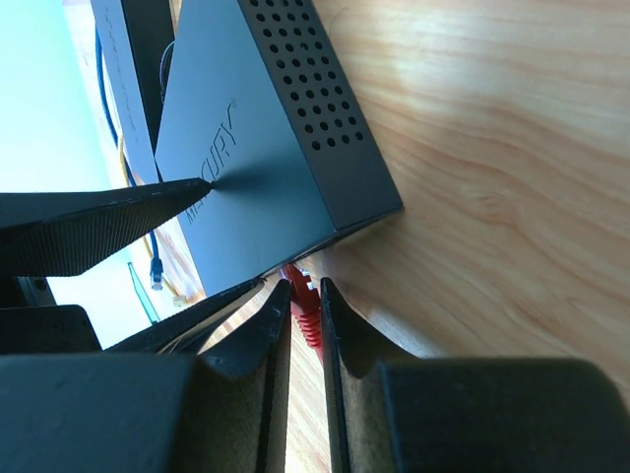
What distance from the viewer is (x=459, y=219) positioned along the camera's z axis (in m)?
0.094

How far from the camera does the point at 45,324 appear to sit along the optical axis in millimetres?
149

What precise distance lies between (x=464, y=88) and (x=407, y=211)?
0.036 meters

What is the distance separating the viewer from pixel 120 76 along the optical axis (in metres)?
0.259

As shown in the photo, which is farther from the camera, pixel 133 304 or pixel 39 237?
pixel 133 304

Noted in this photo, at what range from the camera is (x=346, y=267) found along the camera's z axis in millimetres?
142

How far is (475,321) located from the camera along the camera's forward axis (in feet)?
0.324

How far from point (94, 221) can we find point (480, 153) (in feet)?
0.423

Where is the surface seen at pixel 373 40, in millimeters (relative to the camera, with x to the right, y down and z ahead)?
(17, -51, 100)

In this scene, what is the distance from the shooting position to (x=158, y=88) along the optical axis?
0.227m

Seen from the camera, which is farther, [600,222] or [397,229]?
[397,229]

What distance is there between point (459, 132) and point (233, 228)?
0.322 ft

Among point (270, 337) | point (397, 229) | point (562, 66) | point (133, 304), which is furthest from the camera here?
point (133, 304)

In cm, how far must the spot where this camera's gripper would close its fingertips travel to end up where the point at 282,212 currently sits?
4.3

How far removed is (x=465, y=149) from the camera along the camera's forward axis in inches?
3.42

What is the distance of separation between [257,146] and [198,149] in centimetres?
5.7

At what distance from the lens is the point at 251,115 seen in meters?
0.115

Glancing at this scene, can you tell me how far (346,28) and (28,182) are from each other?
2.622 feet

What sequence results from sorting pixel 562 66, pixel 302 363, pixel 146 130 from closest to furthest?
pixel 562 66
pixel 302 363
pixel 146 130

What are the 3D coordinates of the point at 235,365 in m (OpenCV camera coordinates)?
(-0.014, 0.024, 0.070)

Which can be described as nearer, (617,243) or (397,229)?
(617,243)

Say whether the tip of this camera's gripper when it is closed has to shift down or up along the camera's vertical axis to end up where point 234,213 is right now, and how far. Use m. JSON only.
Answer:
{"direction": "up", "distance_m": 0.029}

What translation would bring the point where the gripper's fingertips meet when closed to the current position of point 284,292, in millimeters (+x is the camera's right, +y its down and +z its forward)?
(-7, -1, -23)

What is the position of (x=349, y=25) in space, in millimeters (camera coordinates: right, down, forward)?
(11, -58, 105)

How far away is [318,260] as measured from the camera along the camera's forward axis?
0.157 meters

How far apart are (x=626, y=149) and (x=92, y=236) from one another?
161 mm

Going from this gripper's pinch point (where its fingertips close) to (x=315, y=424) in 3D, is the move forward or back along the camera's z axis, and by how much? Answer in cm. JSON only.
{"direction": "forward", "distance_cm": 6.3}
